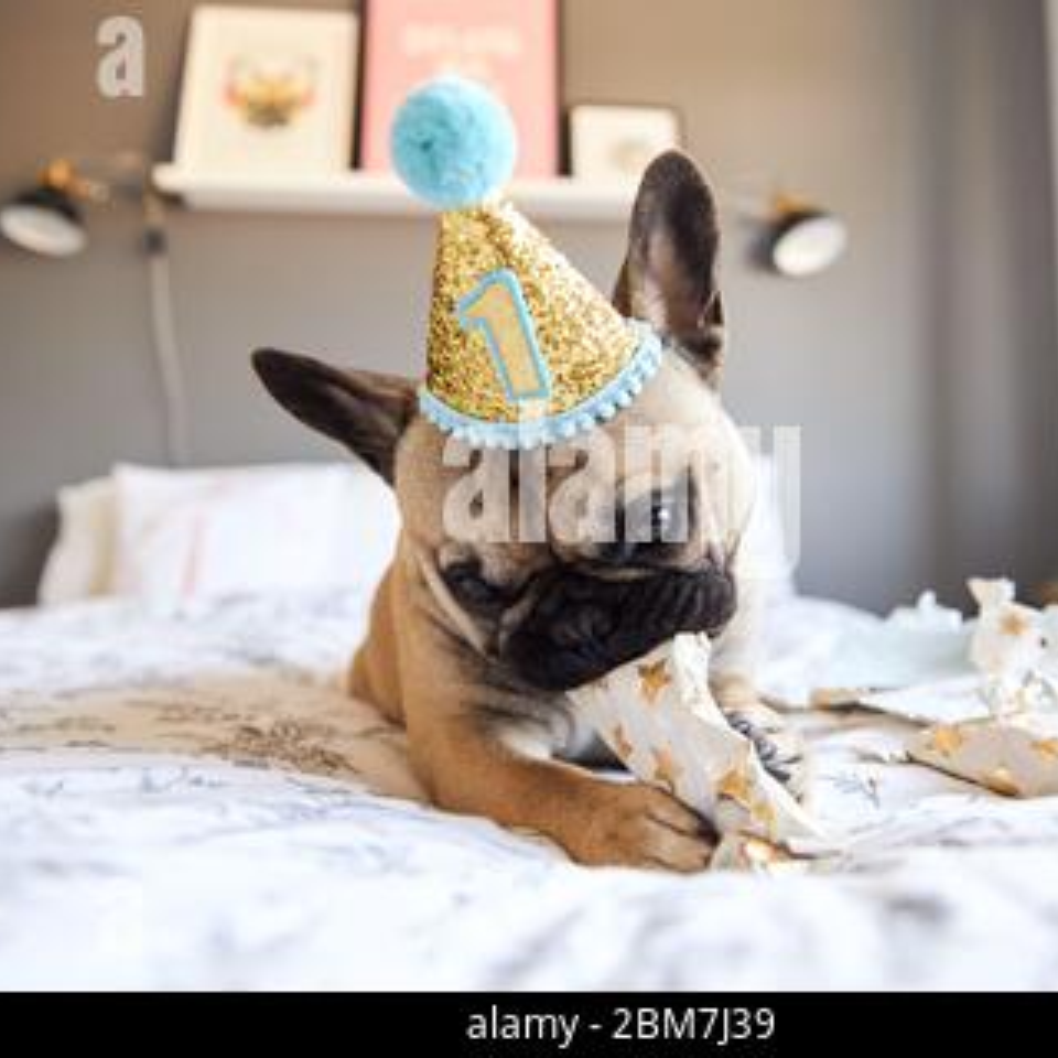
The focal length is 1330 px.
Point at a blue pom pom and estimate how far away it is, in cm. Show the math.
Location: (454, 143)
Edge pixels: (428, 84), (477, 200)
Apparent size = √((477 − 428)² + (200 − 84)²) = 126 px
Real size ≈ 5.5 cm
Distance from the camera = focal length × real size ÷ apparent size = 1330 × 5.5 ÷ 126 = 58.1 cm
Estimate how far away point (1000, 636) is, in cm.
65.9
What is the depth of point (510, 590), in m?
0.62
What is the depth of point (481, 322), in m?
0.59
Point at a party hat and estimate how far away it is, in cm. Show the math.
Location: (507, 292)
Edge pixels: (428, 84), (563, 438)
Apparent size = √((563 − 428)² + (438 − 84)²) = 379 px
Real size ≈ 16.9 cm
Distance from the camera = focal length × real size ÷ apparent size = 1330 × 16.9 ÷ 379 = 59.3 cm
